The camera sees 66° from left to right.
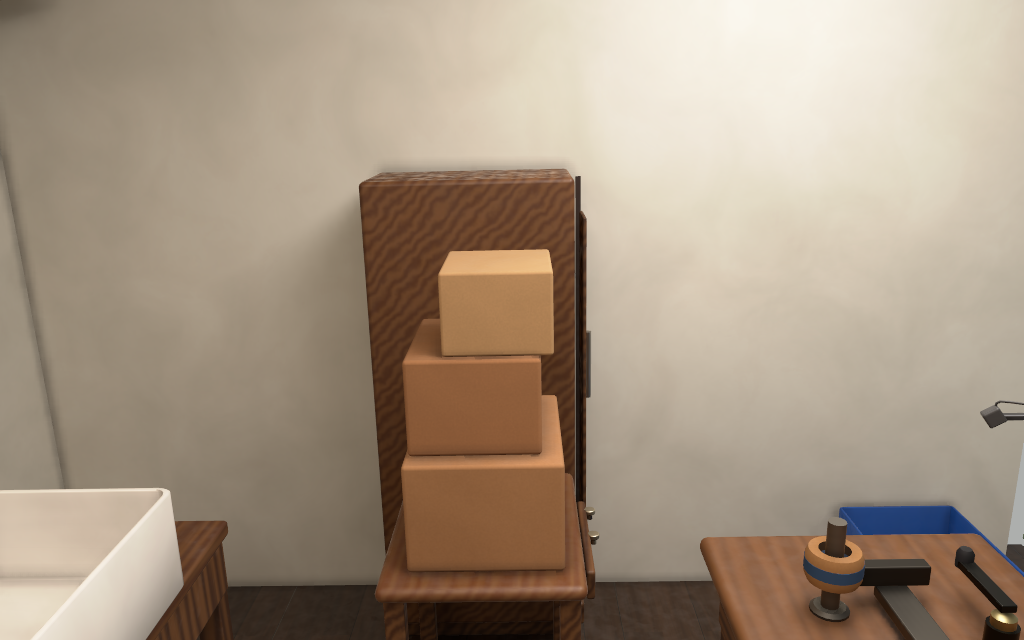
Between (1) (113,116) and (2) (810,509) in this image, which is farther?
(2) (810,509)

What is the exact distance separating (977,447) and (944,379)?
29.0 centimetres

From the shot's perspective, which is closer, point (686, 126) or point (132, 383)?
point (686, 126)

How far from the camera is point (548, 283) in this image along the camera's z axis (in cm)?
178.4

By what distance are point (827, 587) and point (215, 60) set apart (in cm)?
221.3

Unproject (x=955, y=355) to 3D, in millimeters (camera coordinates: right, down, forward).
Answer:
(1491, 119, 2669)

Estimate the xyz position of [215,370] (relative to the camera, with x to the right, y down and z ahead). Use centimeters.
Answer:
(-101.6, 17.3, 272.0)

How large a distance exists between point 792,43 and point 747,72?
0.155 metres

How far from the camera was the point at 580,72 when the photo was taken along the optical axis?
2.446m

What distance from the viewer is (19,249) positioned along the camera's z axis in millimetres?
2617

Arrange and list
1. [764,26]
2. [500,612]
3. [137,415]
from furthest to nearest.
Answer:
[137,415] > [500,612] > [764,26]

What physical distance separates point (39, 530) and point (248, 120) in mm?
1371

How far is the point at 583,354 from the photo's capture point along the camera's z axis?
2.415m

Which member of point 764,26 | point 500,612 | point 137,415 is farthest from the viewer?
point 137,415

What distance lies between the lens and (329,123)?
2.497m

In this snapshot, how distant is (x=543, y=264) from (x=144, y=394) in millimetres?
1662

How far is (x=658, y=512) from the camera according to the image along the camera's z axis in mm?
2839

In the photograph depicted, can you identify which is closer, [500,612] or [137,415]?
[500,612]

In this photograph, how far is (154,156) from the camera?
2.532 metres

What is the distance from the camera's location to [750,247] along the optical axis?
2582 millimetres

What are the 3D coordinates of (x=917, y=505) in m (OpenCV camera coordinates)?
(1.439, 0.658, 2.818)

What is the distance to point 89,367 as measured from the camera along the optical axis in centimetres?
272.3

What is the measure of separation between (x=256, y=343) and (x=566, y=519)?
124.3 centimetres
